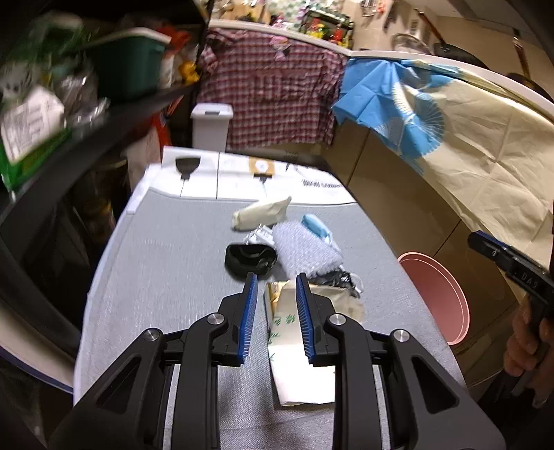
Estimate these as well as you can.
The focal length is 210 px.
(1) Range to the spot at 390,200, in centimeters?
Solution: 75.0 cm
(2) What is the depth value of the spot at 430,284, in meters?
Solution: 0.445 m
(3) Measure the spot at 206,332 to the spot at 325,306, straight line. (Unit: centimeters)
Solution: 5.2 cm
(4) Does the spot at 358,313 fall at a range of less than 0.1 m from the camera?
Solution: No
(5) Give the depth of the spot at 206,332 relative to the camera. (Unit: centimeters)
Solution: 6.8 cm
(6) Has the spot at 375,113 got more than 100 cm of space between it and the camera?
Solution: No
